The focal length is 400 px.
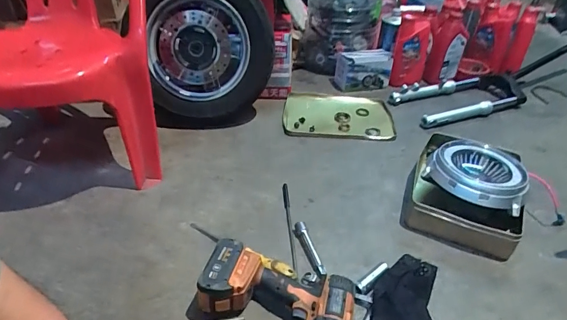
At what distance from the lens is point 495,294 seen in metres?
0.70

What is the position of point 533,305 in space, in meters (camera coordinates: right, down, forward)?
(0.432, 0.251, 0.689)

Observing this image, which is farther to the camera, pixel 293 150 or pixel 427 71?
pixel 427 71

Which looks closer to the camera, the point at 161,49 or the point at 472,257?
the point at 472,257

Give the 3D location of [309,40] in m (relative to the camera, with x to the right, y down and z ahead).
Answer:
(0.098, -0.442, 1.467)

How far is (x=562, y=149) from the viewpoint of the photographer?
1115 mm

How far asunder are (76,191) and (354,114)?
777 mm

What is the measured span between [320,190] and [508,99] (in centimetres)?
78.9

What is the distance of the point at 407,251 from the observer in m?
0.77

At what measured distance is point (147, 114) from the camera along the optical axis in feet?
2.67

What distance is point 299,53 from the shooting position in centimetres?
149.9

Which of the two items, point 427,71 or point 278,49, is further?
point 427,71

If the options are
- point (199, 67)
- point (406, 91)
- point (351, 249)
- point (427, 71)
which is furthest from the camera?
point (427, 71)

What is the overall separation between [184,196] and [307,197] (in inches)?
10.75

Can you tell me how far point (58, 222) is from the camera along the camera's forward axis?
800 mm

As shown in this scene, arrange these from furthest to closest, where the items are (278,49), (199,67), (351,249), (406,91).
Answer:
(406,91), (278,49), (199,67), (351,249)

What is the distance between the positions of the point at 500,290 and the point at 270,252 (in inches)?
16.42

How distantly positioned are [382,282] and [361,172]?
1.099 ft

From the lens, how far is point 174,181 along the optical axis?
2.963 feet

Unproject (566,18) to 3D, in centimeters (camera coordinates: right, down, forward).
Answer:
(161.9, -80.9, 229.8)

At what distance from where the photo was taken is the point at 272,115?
115.1 cm

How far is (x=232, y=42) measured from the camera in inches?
41.03

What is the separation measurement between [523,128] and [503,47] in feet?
1.18
